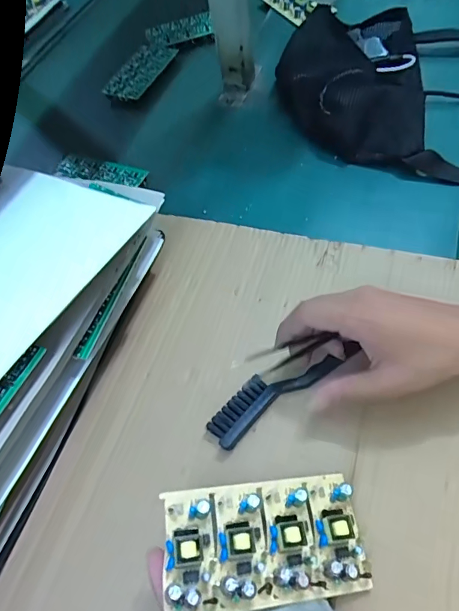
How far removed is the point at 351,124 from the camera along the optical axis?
488 millimetres

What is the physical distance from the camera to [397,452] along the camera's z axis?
339 mm

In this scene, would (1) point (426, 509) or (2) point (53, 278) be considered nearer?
(1) point (426, 509)

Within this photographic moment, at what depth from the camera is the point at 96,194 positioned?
0.39 meters

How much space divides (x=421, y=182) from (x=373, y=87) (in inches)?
5.13

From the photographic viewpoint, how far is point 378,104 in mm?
499

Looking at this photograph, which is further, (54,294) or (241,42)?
(241,42)

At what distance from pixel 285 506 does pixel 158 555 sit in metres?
0.09

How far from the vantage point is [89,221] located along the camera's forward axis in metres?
0.39

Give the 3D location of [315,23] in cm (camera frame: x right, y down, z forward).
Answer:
(10.4, -34.3, 51.6)

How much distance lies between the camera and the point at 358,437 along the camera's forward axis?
0.34 m

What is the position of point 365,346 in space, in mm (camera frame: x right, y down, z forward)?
(100, 30, 312)

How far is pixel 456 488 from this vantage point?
1.066 feet

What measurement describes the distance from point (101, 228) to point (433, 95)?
0.44m

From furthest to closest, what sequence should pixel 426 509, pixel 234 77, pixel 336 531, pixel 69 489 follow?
pixel 234 77 > pixel 69 489 > pixel 426 509 > pixel 336 531

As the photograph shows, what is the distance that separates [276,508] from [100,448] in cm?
16.4

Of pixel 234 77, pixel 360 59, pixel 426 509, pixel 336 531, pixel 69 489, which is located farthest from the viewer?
pixel 234 77

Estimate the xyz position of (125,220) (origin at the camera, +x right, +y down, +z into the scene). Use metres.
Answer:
(-0.091, -0.074, 0.372)

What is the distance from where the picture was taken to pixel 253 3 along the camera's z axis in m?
0.71

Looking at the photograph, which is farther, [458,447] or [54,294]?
[54,294]

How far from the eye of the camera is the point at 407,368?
1.002 feet

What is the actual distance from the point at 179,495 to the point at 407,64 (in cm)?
53.9

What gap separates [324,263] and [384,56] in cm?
29.6
